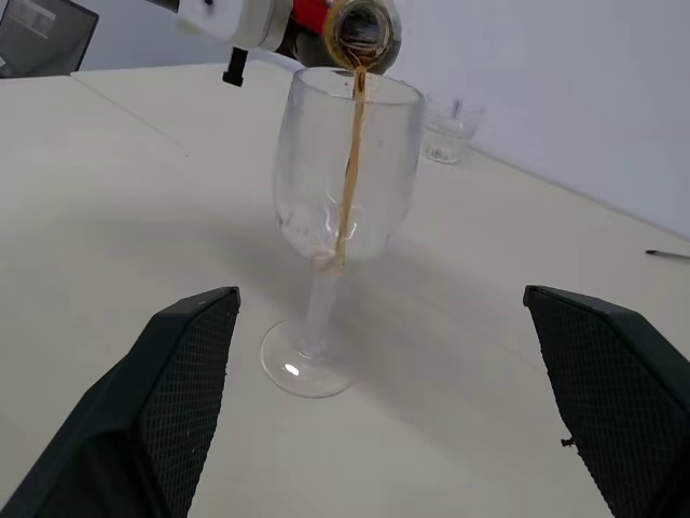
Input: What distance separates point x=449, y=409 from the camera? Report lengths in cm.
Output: around 27.0 cm
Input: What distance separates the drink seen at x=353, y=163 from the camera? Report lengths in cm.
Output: around 19.4 cm
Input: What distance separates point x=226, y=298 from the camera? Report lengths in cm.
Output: around 9.3 cm
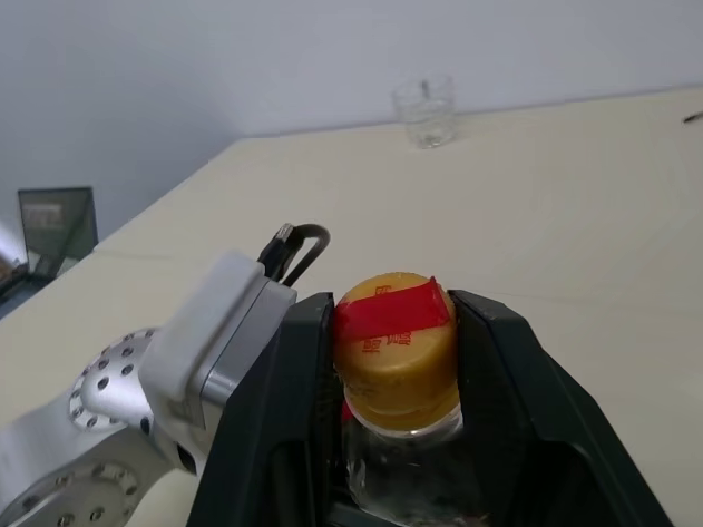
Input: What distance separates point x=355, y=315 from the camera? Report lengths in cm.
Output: around 9.2 cm
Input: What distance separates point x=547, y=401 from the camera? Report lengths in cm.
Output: around 6.4 cm
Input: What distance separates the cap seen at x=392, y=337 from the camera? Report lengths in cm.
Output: around 8.9 cm
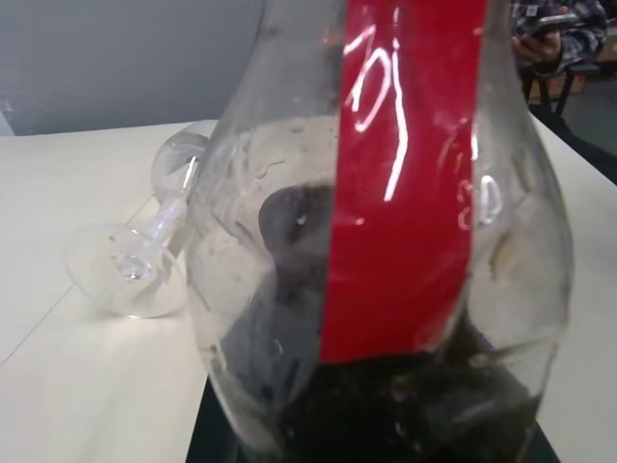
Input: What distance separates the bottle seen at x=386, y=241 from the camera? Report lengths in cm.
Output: around 5.7 cm
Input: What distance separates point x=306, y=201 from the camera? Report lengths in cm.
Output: around 7.9 cm
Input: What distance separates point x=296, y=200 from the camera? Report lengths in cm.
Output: around 8.2 cm
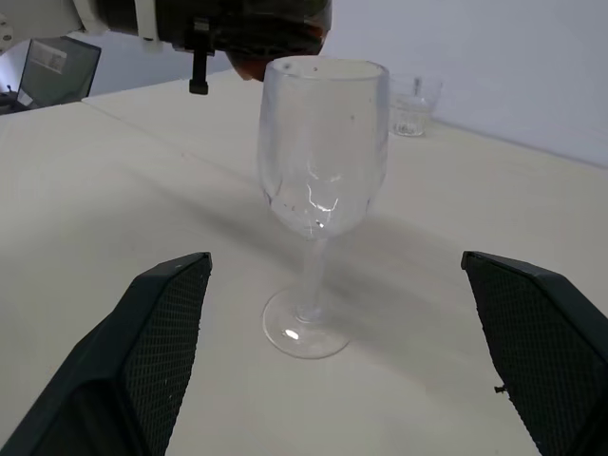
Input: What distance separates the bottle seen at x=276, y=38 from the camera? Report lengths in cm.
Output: around 20.8 cm
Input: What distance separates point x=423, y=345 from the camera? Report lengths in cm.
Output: around 25.9 cm
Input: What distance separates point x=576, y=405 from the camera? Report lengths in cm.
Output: around 6.3 cm
